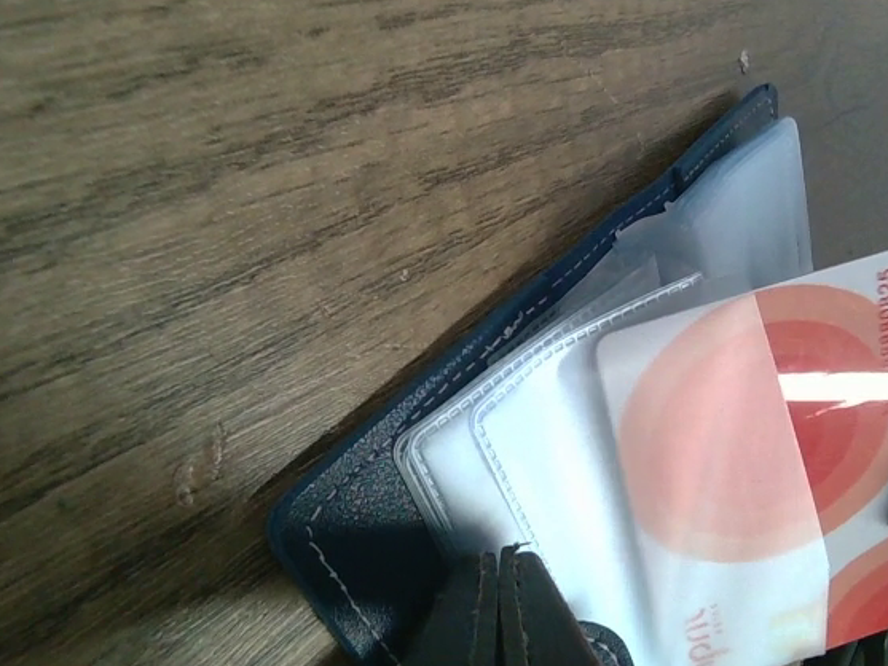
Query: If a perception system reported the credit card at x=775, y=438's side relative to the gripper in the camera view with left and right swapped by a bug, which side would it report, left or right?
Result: Left.
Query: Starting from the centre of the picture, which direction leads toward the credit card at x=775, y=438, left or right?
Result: Right.
